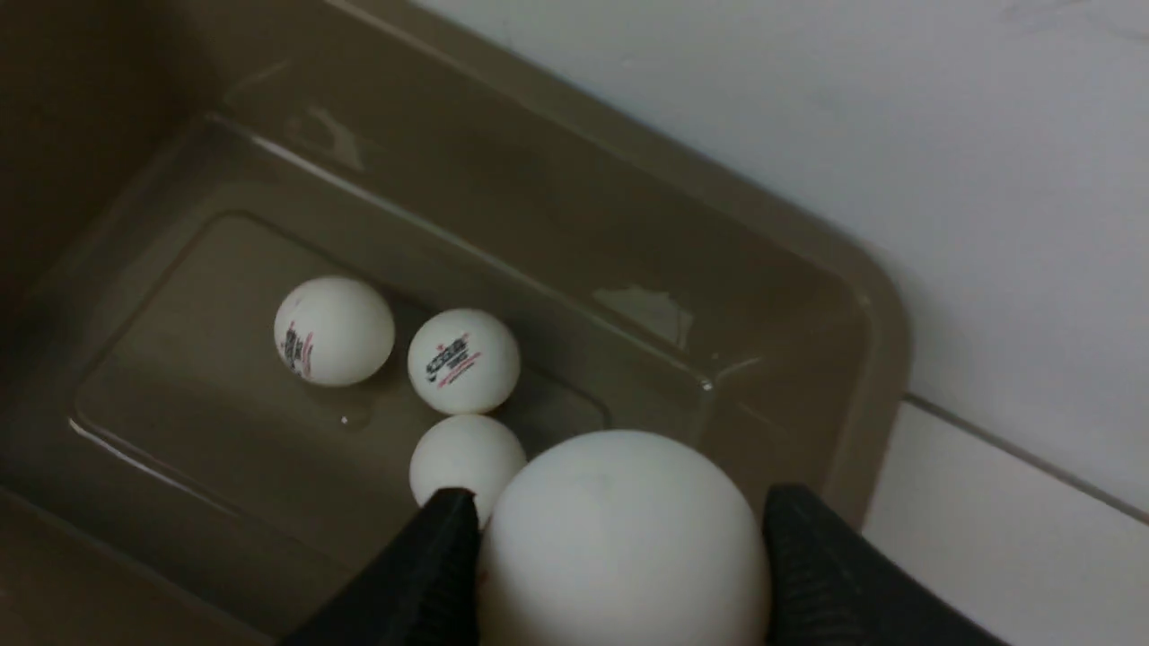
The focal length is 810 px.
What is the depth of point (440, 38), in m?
0.260
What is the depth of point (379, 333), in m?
0.285
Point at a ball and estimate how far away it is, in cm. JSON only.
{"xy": [333, 317], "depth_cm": 27.6}
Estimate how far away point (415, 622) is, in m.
0.084
